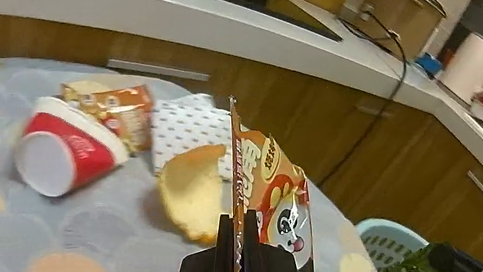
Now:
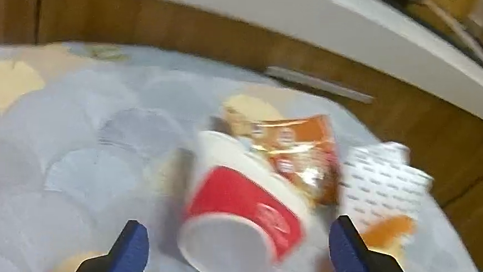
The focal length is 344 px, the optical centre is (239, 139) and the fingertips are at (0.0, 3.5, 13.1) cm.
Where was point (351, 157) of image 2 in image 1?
[158, 106]
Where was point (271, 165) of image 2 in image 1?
[97, 121]
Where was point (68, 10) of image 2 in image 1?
out of view
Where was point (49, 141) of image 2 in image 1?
out of view
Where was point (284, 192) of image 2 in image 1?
[98, 132]
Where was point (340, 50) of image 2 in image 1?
[170, 38]
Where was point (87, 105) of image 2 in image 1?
out of view
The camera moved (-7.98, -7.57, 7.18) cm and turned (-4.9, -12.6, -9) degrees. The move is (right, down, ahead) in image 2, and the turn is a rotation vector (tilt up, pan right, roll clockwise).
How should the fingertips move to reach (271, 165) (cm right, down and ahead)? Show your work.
In image 1: (97, 121)
Lens distortion: small
Without the rotation = (97, 121) rotated by (4.9, 12.6, 9) degrees = (185, 78)
Shift in y = 78 - 165 = -87 px
Pixels from centre = 78 - 139 = -61 px
Depth = (focal length × move down - pixels from centre × move ahead) / shift = (344 × (-7.57) - (-61) × 7.18) / (-87) = (-2604.08 - (-437.98)) / (-87) = -2166.1 / (-87) = 24.9 cm
Right of the camera = (x - centre x) × depth / focal length = (271 - 239) × 24.9 / 344 = 2.3 cm
Down from the camera = (y - centre y) × depth / focal length = (165 - 139) × 24.9 / 344 = 1.9 cm
From the fingertips = (right, down, depth) - fingertips = (2.3, 1.9, 24.9) - (0.0, 3.5, 13.1) = (2.3, -1.6, 11.8) cm
If I closed now, would that point be between the fingertips? no
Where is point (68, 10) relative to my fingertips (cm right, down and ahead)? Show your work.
In image 1: out of view, so can't triangulate
Estimated depth ≈ 26.0 cm
Right of the camera ≈ -15.1 cm
Down from the camera ≈ -11.3 cm
From the fingertips = (right, down, depth) - fingertips = (-15.1, -11.3, 26.0) - (0.0, 3.5, 13.1) = (-15.1, -14.8, 12.9) cm
If I closed now, would that point be between the fingertips? no
